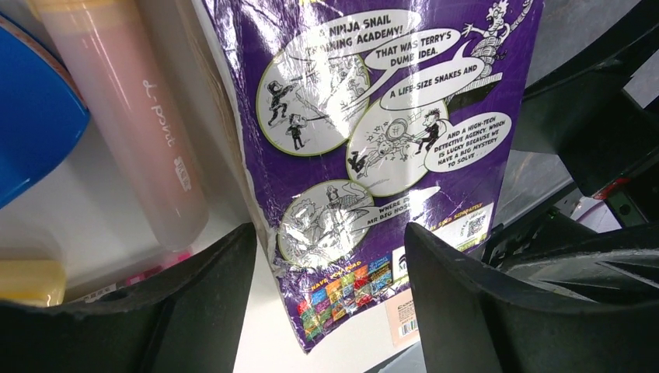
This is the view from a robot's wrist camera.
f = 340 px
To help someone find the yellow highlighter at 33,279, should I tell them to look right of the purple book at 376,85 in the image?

no

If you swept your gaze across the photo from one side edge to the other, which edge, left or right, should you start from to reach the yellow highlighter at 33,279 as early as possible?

left

